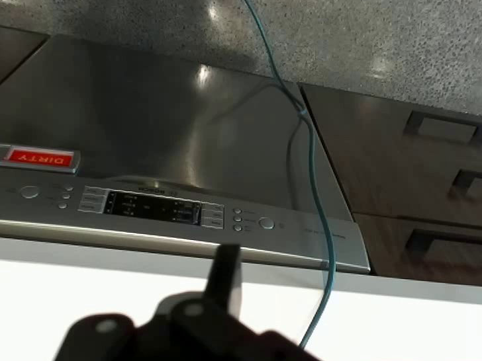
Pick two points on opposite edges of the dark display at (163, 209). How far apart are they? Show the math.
True size ≈ 11.7 cm
Edges: (106, 201), (199, 214)
Apparent size = sqrt((199 - 106)^2 + (214 - 201)^2) = 94 px
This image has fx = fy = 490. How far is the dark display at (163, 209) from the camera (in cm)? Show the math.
Distance = focal length * true size / apparent size = 490 * 11.7 / 94 = 61.0 cm
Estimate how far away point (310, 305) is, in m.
0.588
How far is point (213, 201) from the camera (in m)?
0.668
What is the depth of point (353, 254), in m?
0.652
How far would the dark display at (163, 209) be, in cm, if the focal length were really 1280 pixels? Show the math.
Distance = focal length * true size / apparent size = 1280 * 11.7 / 94 = 159.3 cm
